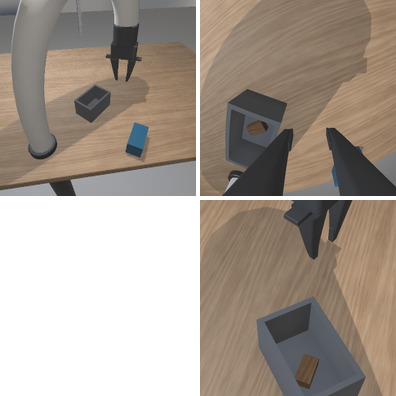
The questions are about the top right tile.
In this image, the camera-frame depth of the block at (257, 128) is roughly 234 mm.
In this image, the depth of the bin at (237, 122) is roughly 211 mm.
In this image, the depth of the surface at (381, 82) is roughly 218 mm.
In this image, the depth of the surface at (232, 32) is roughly 199 mm.
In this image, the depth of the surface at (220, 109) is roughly 250 mm.
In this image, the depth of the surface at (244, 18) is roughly 190 mm.
